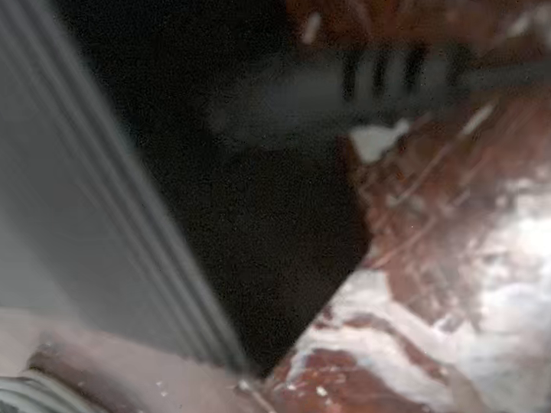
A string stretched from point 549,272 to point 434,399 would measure 0.037 m.
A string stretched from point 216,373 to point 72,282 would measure 0.067 m.
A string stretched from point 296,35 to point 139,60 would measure 0.024 m.
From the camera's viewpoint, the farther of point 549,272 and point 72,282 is point 72,282.
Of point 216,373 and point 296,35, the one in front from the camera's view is point 296,35.
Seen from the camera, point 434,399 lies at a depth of 0.090 m.
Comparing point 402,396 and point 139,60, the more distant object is point 402,396.
